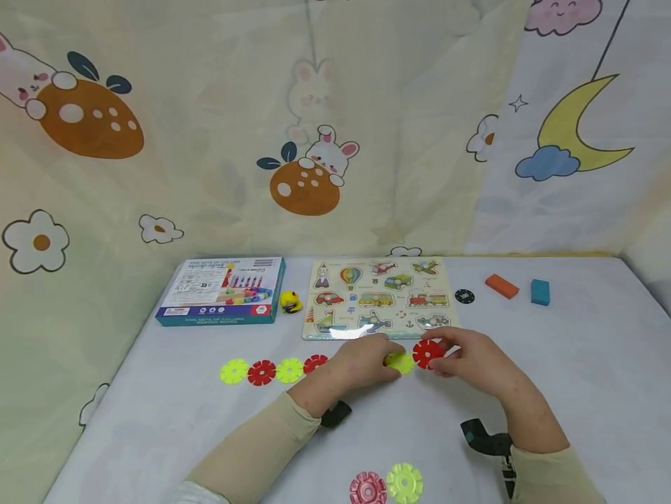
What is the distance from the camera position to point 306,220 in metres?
0.677

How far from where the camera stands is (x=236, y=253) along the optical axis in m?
0.768

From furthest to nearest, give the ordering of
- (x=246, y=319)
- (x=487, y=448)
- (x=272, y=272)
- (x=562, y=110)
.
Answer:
(x=272, y=272)
(x=246, y=319)
(x=562, y=110)
(x=487, y=448)

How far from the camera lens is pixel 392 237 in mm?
702

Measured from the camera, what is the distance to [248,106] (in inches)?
19.71

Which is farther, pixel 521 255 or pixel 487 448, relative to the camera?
pixel 521 255

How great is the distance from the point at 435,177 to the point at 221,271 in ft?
1.604

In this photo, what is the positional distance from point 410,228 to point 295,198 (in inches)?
9.65

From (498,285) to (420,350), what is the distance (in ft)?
0.893

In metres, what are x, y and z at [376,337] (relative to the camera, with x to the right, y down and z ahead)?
(0.067, 0.156, 0.533)

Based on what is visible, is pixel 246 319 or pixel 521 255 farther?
pixel 521 255

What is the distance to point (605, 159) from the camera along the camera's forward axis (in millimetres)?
537

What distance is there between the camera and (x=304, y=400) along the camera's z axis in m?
0.435

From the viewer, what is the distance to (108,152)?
1.769 ft

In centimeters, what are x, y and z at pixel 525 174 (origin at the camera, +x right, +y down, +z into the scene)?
(34.9, -15.7, 57.8)

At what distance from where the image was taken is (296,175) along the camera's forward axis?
59.6cm

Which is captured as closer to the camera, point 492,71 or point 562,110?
point 492,71

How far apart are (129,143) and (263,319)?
39.5 cm

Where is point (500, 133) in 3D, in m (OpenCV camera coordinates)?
(0.274, -0.218, 0.525)

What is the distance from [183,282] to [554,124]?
0.759 meters

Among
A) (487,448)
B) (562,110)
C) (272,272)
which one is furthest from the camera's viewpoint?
(272,272)

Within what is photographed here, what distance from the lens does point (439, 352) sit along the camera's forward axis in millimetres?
486

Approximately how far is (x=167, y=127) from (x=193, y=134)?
1.43 inches
